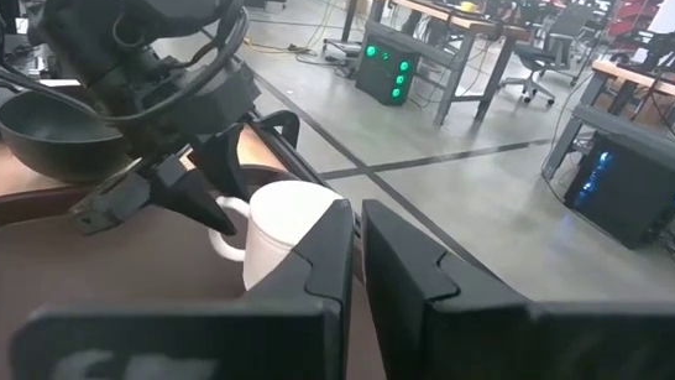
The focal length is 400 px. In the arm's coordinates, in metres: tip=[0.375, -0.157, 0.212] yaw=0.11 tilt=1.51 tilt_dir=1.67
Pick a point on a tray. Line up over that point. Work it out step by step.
Tray: pixel (14, 261)
Spot straight below the gripper: below the picture
Gap right in the picture ≈ -0.234 m
Gap up in the picture ≈ 0.175 m
Picture right, in the arm's axes = (cos(yaw), sin(yaw)) = (cos(0.11), sin(0.11)) = (0.994, 0.110)
Picture up, in the arm's axes = (-sin(yaw), cos(yaw)) = (-0.110, 0.994)
Move = gap right × picture right + gap up × picture up = -0.234 × (0.994, 0.110) + 0.175 × (-0.110, 0.994) = (-0.252, 0.148) m
New position = tip + move = (0.375, -0.157) + (-0.252, 0.148) = (0.123, -0.009) m
Length of the move = √((-0.252)² + 0.148²) = 0.292 m
Lined up already (within 0.02 m)? 0.292 ≥ 0.02, so no
